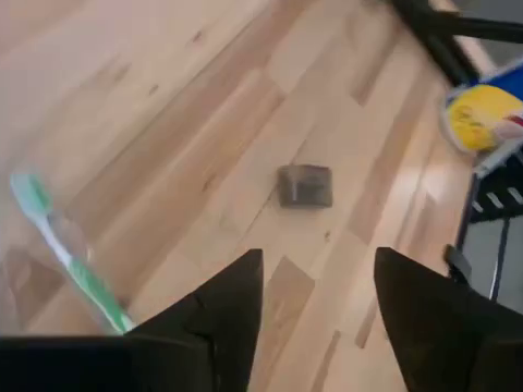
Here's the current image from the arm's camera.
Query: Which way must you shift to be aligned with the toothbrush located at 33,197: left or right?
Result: left
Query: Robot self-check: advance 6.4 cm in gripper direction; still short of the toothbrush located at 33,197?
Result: yes
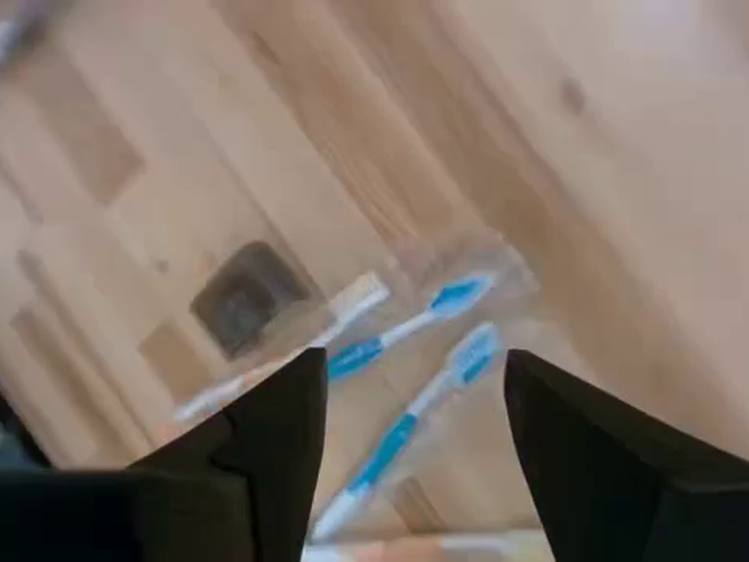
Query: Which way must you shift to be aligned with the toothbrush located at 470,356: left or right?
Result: right
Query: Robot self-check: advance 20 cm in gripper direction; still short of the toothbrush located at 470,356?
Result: no
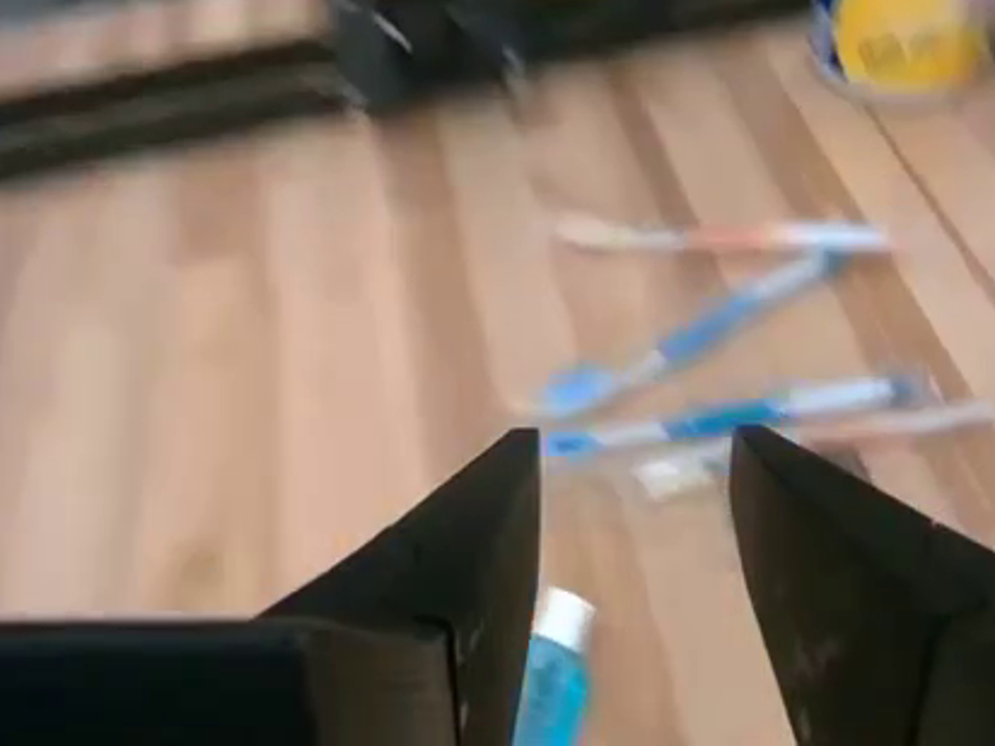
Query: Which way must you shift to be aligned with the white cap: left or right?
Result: left
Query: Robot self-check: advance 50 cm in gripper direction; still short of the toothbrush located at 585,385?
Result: no
